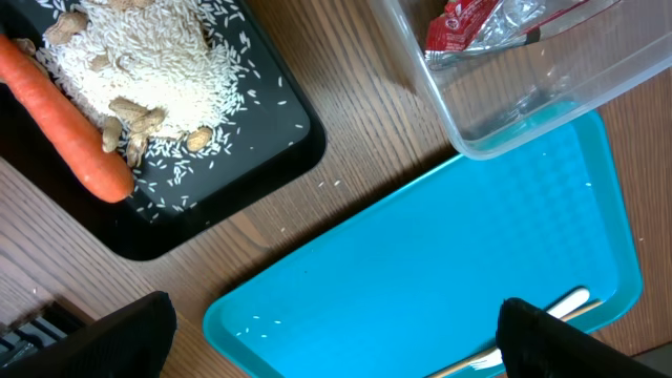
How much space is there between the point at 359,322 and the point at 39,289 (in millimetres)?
311

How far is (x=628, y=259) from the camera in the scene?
0.363 meters

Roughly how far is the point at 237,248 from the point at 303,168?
112mm

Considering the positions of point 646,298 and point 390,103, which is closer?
point 390,103

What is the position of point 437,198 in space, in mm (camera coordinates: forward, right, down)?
(313, 92, 8)

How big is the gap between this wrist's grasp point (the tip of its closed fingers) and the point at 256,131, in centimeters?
19.9

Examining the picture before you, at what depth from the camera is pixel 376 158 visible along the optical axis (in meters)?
0.291

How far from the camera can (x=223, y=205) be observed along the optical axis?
280mm

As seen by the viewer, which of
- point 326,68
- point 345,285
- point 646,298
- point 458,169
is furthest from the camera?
point 646,298

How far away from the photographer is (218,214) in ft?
0.907

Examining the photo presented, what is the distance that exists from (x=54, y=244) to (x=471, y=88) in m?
0.376

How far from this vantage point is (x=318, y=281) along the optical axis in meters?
0.341

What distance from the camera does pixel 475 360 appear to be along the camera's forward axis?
42.1cm

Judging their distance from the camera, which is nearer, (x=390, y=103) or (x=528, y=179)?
(x=390, y=103)

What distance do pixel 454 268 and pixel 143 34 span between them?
33.5cm

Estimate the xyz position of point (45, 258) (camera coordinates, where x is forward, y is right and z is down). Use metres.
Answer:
(0.299, -0.258, 0.061)

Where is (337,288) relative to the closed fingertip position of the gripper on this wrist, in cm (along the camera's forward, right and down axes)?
(25.2, 0.1, 6.7)

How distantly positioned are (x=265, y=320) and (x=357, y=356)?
0.404 ft

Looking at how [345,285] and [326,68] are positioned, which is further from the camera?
[345,285]

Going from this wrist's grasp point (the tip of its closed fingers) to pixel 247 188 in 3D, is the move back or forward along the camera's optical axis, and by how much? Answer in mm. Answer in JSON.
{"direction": "forward", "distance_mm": 184}

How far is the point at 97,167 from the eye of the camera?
0.238 meters

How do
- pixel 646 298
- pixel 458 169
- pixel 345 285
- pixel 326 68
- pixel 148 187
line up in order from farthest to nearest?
pixel 646 298 → pixel 345 285 → pixel 458 169 → pixel 148 187 → pixel 326 68

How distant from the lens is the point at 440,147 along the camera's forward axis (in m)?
0.294

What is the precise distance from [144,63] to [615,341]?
0.614 meters

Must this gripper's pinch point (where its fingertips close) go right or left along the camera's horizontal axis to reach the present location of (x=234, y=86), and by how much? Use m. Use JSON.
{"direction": "left", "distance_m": 0.074}

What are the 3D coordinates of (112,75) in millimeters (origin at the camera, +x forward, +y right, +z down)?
(227, -151, -77)

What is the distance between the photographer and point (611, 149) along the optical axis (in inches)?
12.29
